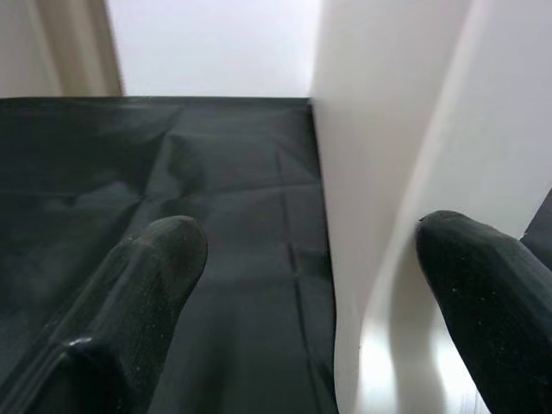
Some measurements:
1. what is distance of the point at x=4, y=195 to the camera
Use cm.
29.7
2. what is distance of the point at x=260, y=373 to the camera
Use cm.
17.3
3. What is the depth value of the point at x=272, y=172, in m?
0.354
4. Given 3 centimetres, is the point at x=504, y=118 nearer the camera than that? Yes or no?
No
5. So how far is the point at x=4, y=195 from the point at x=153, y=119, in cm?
20.5
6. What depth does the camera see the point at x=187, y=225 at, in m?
0.094
